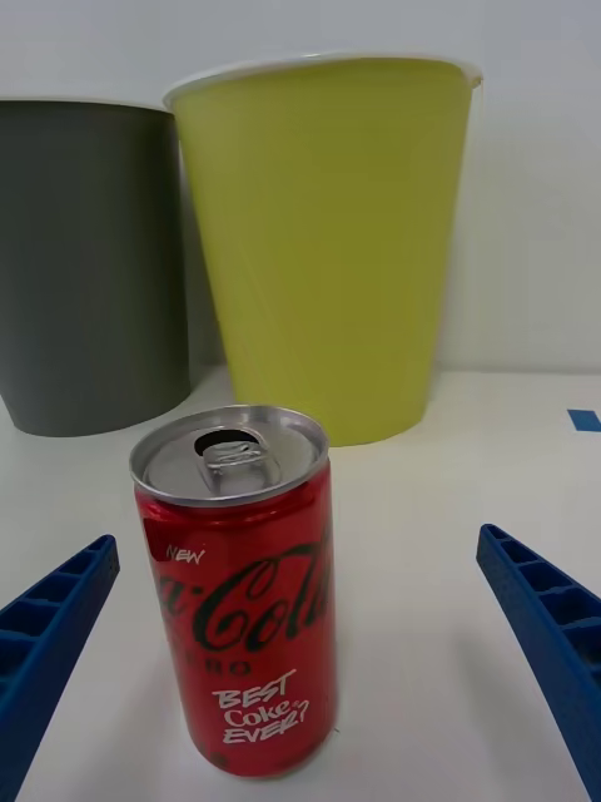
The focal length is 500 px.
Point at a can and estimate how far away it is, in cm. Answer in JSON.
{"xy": [238, 589], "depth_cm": 11.6}
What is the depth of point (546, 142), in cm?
38.9
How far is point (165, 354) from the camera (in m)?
0.407
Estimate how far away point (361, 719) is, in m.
0.163
